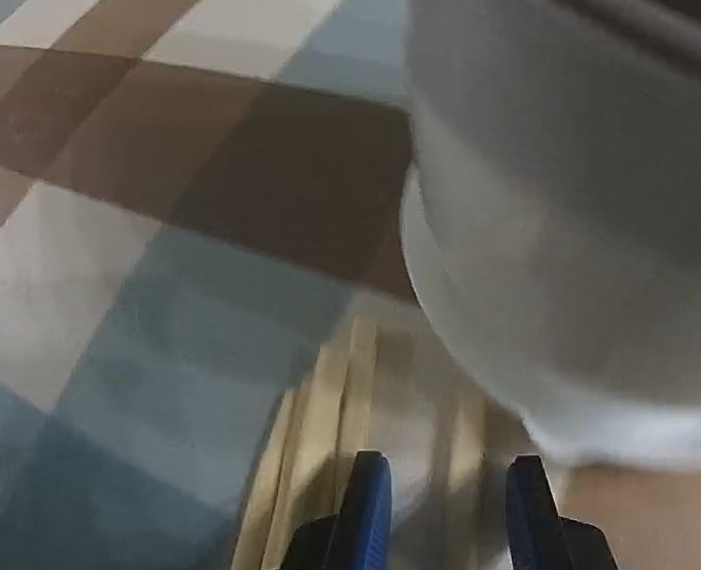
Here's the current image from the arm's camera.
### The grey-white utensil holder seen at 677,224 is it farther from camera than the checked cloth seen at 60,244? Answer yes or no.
no

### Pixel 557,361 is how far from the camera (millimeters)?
97 millimeters

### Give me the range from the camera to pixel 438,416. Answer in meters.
0.131 meters

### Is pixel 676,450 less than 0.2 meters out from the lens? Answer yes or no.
yes

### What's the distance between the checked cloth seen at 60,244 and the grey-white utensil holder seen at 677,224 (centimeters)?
17.1 centimeters

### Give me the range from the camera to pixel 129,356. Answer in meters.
0.149 meters

